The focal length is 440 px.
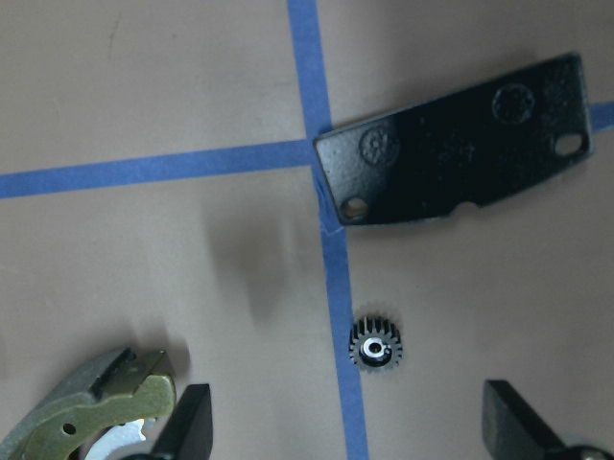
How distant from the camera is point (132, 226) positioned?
0.18 m

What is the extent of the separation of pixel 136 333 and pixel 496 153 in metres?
0.16

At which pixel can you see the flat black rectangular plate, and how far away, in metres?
(460, 144), 0.148 metres

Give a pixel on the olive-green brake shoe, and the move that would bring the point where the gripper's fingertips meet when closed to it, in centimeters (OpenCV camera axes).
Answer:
(85, 422), offset (-10.3, 1.9, 1.8)

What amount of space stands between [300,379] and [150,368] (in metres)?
0.06

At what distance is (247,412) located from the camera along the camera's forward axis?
7.93 inches

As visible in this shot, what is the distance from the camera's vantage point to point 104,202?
176 mm

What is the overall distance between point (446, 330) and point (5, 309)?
192mm

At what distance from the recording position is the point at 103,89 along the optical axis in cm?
16.3

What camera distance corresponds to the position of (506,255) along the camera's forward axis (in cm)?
16.8

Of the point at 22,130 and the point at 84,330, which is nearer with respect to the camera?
the point at 22,130

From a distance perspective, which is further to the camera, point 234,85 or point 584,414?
point 584,414

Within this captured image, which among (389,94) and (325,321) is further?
(325,321)

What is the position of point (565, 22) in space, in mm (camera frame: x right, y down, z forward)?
(82, -67, 143)

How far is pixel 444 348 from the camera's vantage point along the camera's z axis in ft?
0.60

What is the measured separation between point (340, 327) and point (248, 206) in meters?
0.06

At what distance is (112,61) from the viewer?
0.523ft

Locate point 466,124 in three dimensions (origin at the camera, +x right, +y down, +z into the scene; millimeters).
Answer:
(51, -35, 146)

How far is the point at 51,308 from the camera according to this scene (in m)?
0.19
